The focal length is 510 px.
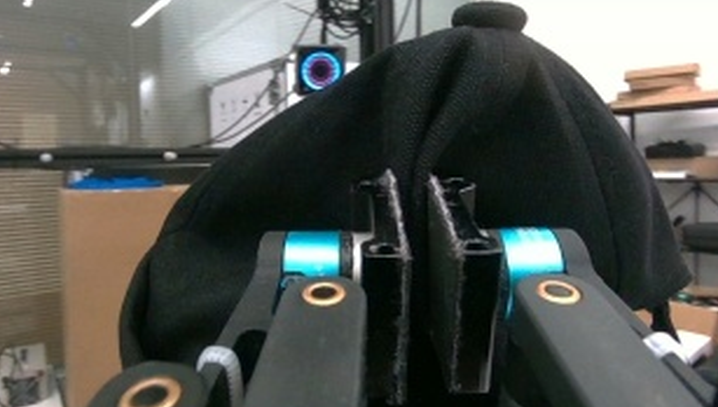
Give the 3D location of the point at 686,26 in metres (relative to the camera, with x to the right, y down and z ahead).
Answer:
(1.870, -1.010, 2.873)

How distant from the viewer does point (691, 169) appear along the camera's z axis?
2.74m

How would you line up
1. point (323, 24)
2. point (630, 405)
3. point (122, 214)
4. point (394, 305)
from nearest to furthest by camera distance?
point (630, 405), point (394, 305), point (323, 24), point (122, 214)

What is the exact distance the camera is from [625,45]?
310.9 centimetres

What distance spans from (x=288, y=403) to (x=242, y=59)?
2099mm

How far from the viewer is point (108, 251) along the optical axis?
1613 mm

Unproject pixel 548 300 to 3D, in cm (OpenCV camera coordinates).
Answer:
(2.4, 1.3, 6.6)

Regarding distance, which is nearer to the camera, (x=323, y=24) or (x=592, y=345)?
(x=592, y=345)

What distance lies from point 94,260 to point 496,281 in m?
1.75

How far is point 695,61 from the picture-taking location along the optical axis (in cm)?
285.1

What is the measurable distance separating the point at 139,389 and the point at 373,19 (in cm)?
146.4

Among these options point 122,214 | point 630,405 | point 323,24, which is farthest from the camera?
point 122,214

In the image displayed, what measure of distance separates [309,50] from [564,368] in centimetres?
126.9

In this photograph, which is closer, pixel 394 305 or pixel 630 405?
pixel 630 405

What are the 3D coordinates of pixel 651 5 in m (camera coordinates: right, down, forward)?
(1.740, -1.178, 2.993)

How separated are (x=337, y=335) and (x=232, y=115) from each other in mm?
2016

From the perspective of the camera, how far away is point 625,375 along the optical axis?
53 mm

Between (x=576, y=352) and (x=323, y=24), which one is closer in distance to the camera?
(x=576, y=352)

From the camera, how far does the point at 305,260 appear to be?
0.272ft

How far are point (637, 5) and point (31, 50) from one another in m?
3.17

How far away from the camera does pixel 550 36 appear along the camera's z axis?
3.45m

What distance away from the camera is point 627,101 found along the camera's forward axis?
114.24 inches

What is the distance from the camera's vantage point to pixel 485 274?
0.249 feet
